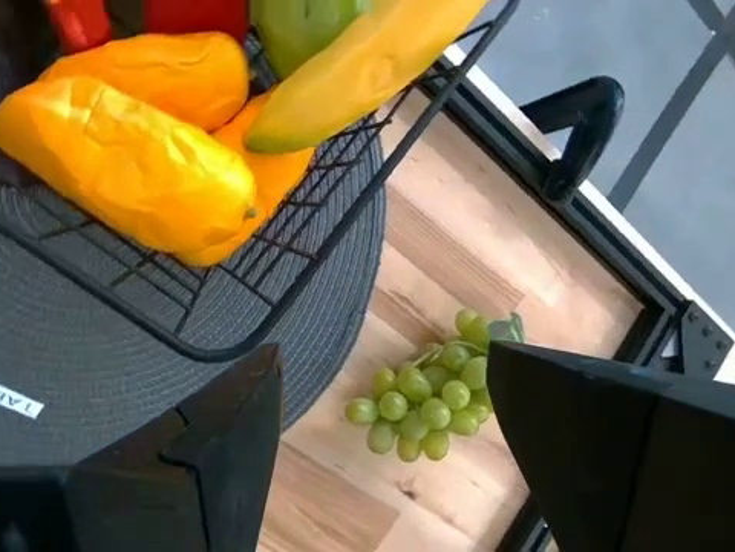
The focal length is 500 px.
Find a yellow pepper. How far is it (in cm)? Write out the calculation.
Location: (126, 160)
Edge pixels: (5, 99), (243, 224)
Size in pixels = sqrt((243 - 5)^2 + (224 - 99)^2) = 269 px
True size: about 11.0 cm
Distance from the camera = focal length * true size / size in pixels = 500 * 11.0 / 269 = 20.4 cm
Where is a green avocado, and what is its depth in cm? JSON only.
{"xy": [299, 23], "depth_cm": 24.6}
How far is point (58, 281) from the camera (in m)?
0.283
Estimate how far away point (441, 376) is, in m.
0.319
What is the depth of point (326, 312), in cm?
33.2
